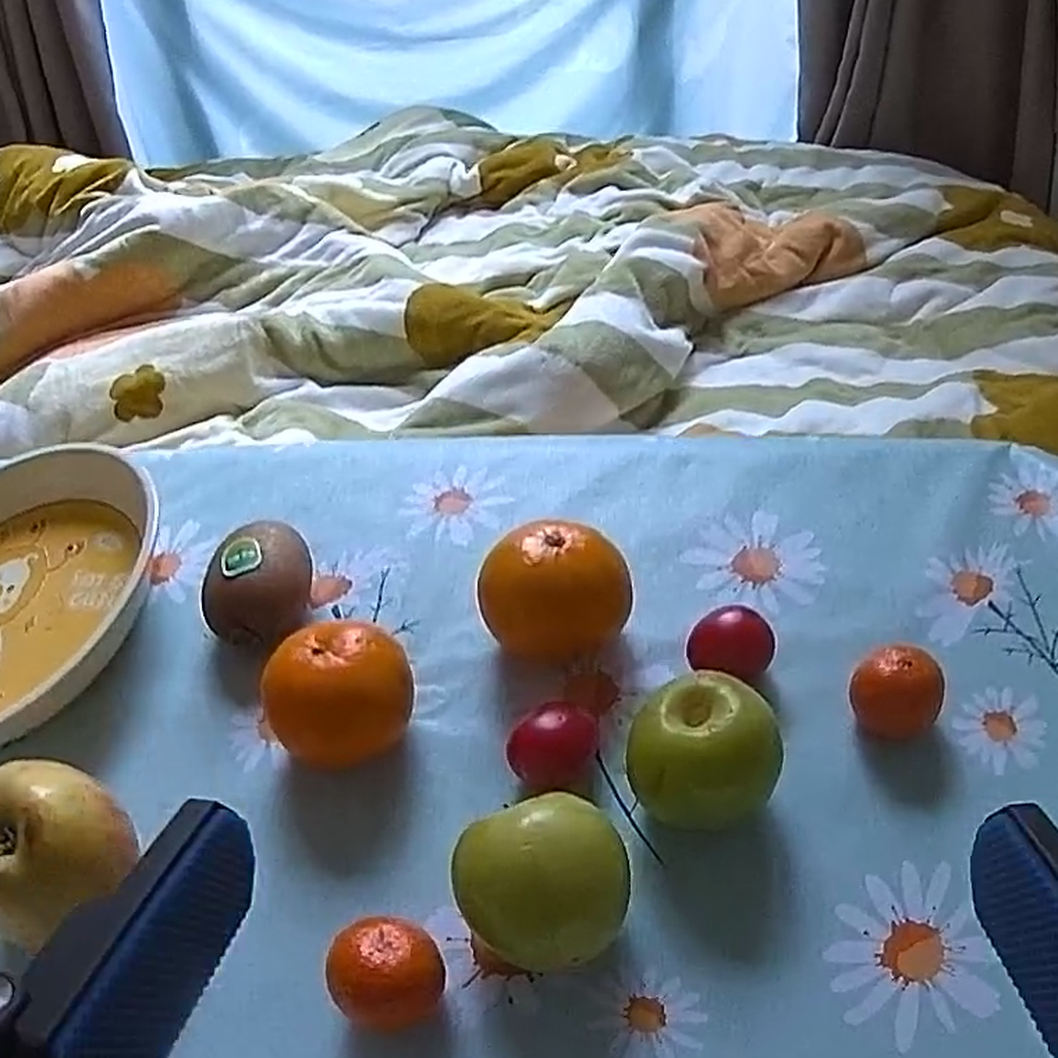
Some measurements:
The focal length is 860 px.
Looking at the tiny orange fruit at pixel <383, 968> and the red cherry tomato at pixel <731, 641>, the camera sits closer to the tiny orange fruit.
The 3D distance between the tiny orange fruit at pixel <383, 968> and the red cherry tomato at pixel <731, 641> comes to seven inches.
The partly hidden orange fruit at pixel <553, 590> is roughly two inches across.
